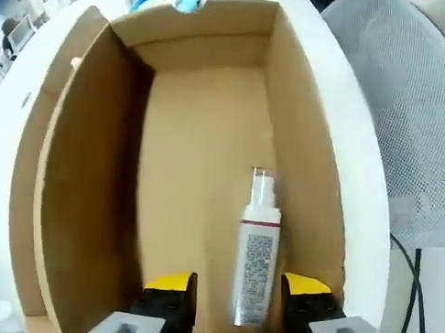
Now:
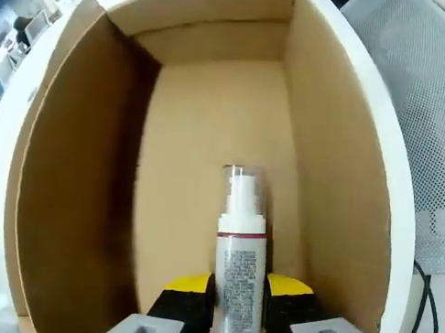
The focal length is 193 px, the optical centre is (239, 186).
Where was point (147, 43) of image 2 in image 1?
[144, 52]
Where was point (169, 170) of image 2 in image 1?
[169, 170]
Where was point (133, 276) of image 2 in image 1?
[139, 268]
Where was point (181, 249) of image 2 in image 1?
[183, 239]
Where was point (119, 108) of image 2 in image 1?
[119, 115]
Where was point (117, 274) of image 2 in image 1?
[125, 267]
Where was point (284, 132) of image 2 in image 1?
[267, 133]
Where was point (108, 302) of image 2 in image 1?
[118, 293]
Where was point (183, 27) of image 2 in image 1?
[177, 39]
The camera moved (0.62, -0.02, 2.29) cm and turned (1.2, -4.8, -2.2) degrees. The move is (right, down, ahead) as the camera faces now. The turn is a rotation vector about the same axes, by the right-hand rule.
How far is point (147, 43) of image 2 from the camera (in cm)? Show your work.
Same point in image 1: (144, 52)
Lens distortion: too large to triangulate
Estimated depth ≈ 12.4 cm
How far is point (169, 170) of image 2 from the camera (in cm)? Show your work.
Same point in image 1: (169, 170)
Lens distortion: too large to triangulate
Estimated depth ≈ 13.8 cm
